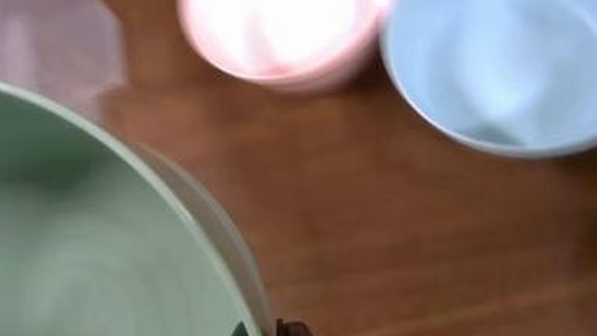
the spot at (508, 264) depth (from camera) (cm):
24.3
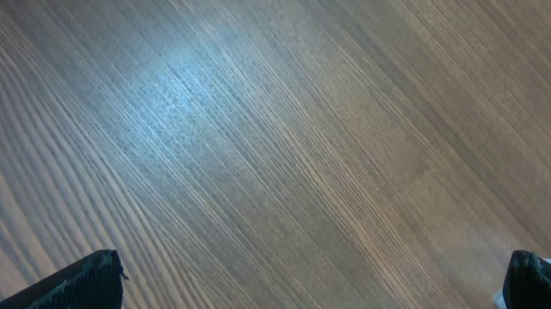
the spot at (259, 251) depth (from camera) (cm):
33.7
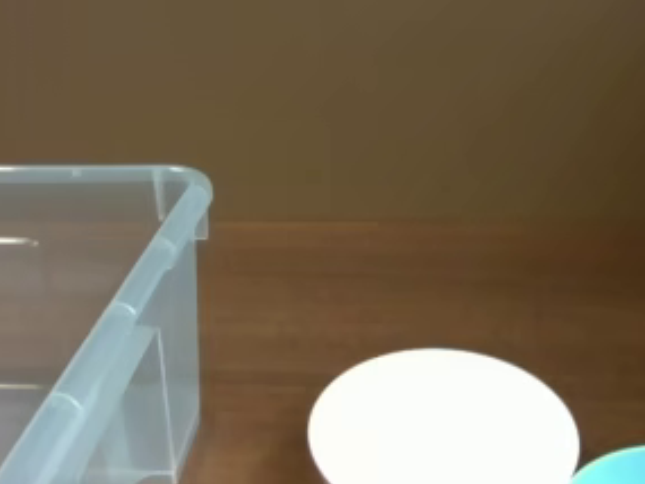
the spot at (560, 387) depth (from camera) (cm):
42.2
